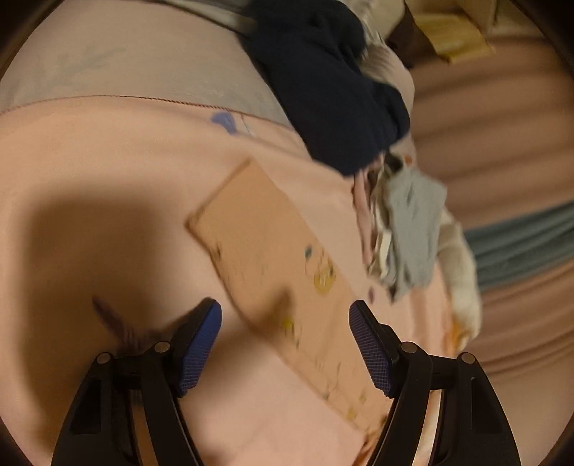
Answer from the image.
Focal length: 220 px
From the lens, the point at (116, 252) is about 7.2 cm away.
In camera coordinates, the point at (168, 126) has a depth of 10.3 cm.
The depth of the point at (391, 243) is 28.1 cm.
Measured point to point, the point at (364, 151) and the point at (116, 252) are 24.3 cm apart.
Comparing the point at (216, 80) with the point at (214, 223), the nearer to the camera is the point at (214, 223).
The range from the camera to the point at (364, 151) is 22.1 cm.
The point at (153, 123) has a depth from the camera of 9.5 cm.
